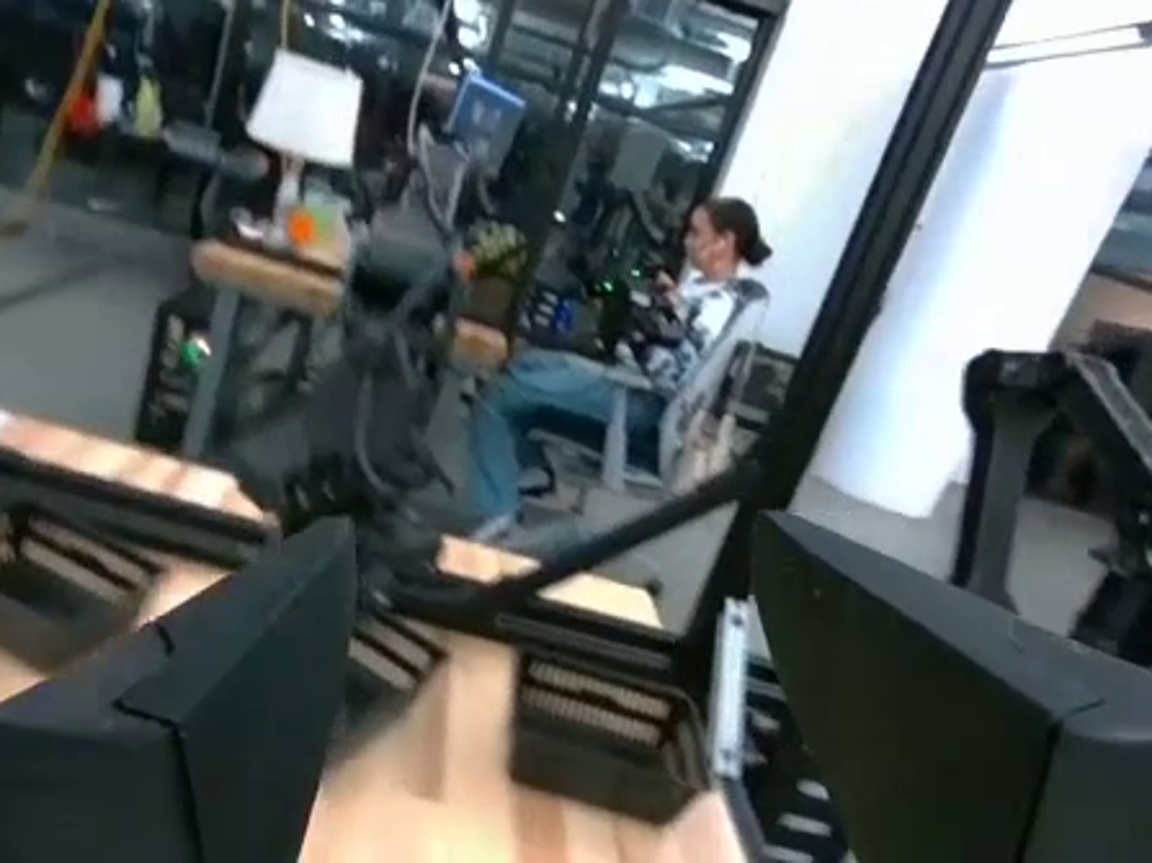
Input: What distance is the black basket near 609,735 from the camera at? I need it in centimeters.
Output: 67.8
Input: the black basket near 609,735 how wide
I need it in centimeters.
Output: 15.3
